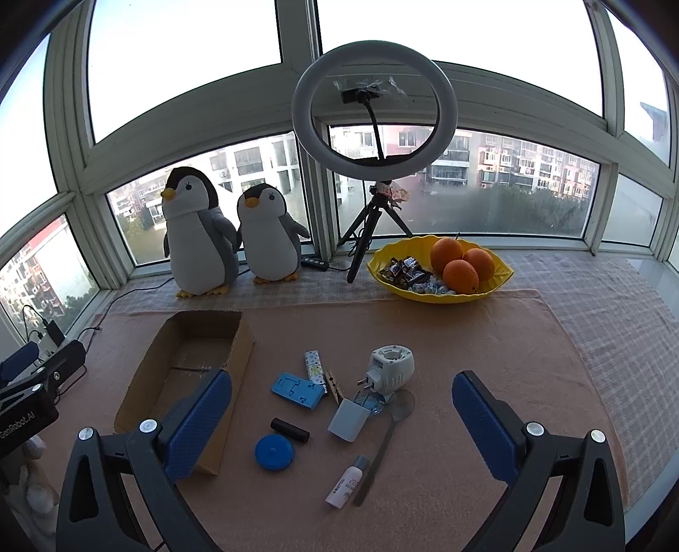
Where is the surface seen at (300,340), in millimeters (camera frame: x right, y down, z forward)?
(-68, 75, 438)

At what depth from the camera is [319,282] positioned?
567 millimetres

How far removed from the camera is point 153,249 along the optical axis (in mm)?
665

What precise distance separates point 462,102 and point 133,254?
1.007 metres

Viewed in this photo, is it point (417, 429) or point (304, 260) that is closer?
point (417, 429)

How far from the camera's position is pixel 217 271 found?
545 mm

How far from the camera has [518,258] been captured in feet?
1.911

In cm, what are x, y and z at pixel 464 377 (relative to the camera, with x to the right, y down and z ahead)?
(5.1, 3.4, 9.7)

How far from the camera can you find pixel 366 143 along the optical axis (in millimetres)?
501

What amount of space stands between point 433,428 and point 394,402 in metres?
0.065

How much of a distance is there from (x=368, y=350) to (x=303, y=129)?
364 millimetres

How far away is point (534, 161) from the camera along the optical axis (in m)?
0.491

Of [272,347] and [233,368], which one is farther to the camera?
[272,347]

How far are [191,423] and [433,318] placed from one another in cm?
43.5

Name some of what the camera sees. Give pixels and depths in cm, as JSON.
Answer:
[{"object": "empty open cardboard box", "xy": [187, 374], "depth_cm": 38.6}, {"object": "blue round disc", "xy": [275, 452], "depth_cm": 27.6}, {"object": "black cylinder", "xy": [290, 430], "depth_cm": 30.0}, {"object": "blue phone stand", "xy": [298, 390], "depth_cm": 35.0}, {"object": "tripod", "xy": [375, 207], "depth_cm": 49.2}, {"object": "grey-blue cup", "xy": [376, 404], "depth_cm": 32.5}]

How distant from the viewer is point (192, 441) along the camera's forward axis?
70 mm

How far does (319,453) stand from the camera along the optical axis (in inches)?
11.27

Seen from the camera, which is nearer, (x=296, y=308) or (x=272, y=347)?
(x=272, y=347)
